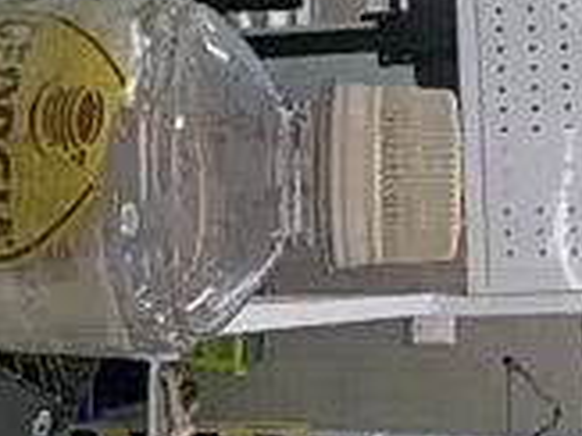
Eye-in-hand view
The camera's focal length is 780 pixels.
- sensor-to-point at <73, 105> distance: 11cm
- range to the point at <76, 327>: 12cm
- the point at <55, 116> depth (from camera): 11cm
